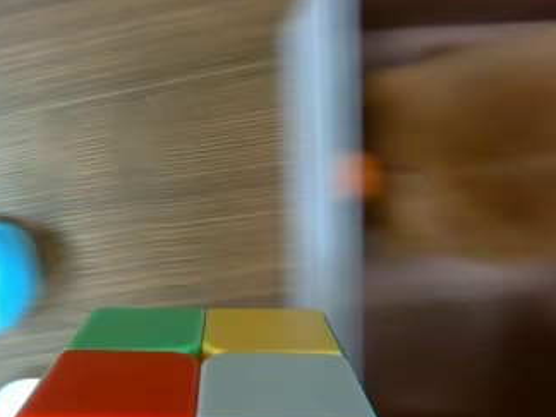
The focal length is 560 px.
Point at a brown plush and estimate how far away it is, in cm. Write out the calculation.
Pixel: (503, 138)
Endpoints: (490, 44), (527, 260)
Apparent size = √((527 - 490)² + (260 - 44)²) = 219 px
True size ≈ 7.7 cm
Distance = focal length · true size / apparent size = 560 · 7.7 / 219 = 19.7 cm
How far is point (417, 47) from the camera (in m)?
0.259
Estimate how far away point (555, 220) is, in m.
0.190
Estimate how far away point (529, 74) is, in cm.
18.8
